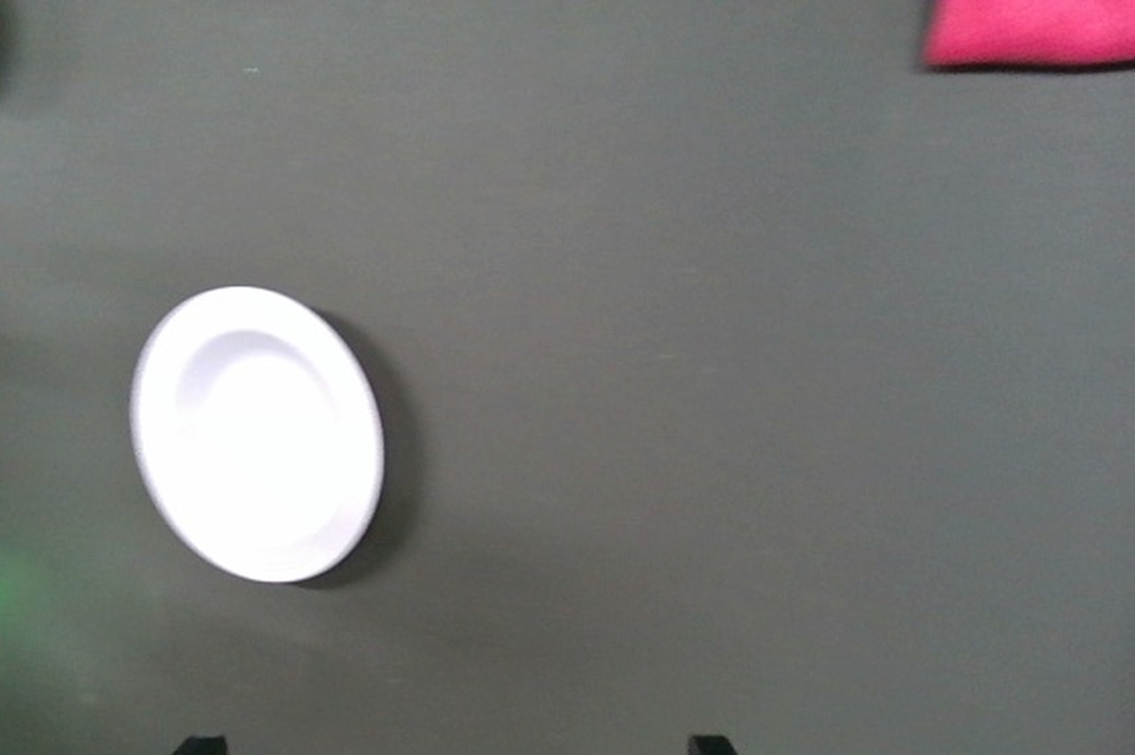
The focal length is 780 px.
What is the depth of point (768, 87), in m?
0.432
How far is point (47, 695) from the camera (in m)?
0.784
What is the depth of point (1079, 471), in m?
0.419
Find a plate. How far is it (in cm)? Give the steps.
Location: (253, 404)
Opposite edges: (257, 289), (257, 580)
Apparent span = 580 - 289 = 291 px
Physical span ≈ 21.8 cm
Depth = focal length · physical span / apparent span = 780 · 21.8 / 291 = 58.4 cm
